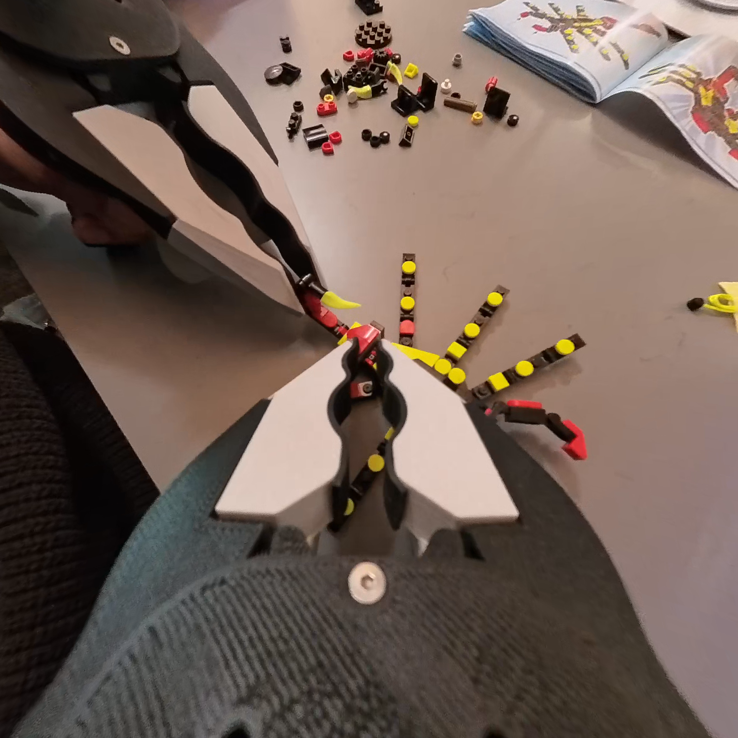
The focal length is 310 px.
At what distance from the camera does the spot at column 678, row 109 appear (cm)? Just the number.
21.6
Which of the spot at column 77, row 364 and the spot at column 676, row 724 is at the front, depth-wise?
spot at column 676, row 724
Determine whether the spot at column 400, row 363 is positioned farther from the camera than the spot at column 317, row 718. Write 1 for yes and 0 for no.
1
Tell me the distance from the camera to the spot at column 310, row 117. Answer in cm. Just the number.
23.9
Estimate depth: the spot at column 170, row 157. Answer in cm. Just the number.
12.0
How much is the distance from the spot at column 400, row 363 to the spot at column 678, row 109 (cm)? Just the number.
29.1
